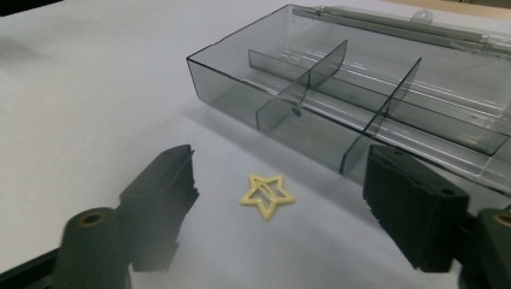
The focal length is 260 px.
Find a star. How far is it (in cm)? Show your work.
Location: (268, 194)
Endpoints: (248, 205), (284, 180)
Apparent size = √((284 − 248)² + (205 − 180)²) = 44 px
Actual size ≈ 2.5 cm
Depth = focal length × actual size ÷ apparent size = 260 × 2.5 ÷ 44 = 14.8 cm
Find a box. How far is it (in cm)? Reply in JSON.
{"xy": [362, 102], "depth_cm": 17.8}
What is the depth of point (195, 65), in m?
0.172
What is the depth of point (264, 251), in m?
0.127
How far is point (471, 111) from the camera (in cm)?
17.8
